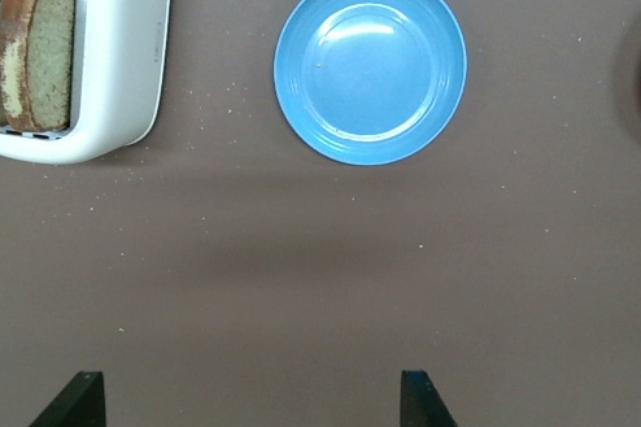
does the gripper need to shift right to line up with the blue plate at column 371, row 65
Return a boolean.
true
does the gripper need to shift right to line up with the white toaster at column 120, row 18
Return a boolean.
false
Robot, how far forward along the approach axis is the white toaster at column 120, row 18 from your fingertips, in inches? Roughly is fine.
10
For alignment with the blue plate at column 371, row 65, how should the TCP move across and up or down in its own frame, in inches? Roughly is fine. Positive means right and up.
4, 6
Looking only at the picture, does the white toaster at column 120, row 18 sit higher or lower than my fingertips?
higher
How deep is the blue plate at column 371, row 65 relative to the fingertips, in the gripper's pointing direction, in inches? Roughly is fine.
15
